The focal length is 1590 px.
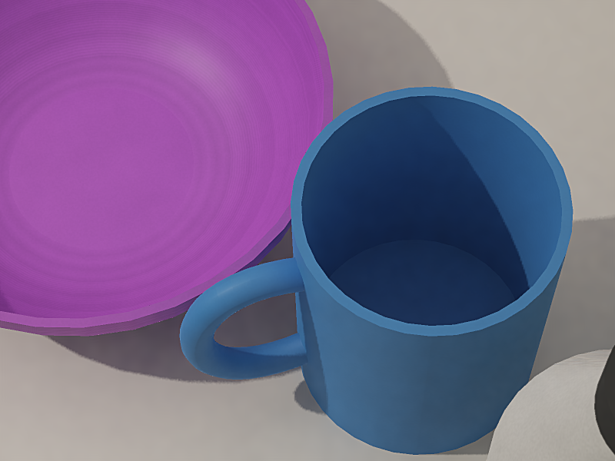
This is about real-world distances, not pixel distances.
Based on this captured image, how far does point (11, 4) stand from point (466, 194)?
0.588 feet

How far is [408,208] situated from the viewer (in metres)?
0.513

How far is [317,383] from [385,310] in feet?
0.133

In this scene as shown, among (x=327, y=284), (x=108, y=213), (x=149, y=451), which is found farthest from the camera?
(x=108, y=213)

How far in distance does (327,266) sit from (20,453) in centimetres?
11.5

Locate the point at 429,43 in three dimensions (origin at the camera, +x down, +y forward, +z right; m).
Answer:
(-0.068, 0.574, 0.044)

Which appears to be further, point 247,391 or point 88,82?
point 88,82

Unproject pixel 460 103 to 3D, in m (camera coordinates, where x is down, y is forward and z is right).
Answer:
(-0.036, 0.453, 0.044)

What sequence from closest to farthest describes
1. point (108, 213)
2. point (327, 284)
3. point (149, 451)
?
point (327, 284), point (149, 451), point (108, 213)

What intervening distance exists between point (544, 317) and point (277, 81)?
13.9cm

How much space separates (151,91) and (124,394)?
0.113 m

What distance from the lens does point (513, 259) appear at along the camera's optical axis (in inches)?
19.94

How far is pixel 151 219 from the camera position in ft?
1.767

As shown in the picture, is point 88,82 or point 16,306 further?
point 88,82

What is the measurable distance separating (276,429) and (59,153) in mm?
126

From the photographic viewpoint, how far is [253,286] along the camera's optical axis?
439 millimetres

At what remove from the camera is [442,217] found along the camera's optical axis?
20.35 inches

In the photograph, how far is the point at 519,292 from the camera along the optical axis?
0.515m

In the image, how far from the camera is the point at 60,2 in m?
0.563

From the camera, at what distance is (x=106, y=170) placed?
0.547 m

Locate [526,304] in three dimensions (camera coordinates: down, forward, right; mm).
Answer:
(20, 422, 58)

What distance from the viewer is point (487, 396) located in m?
0.470
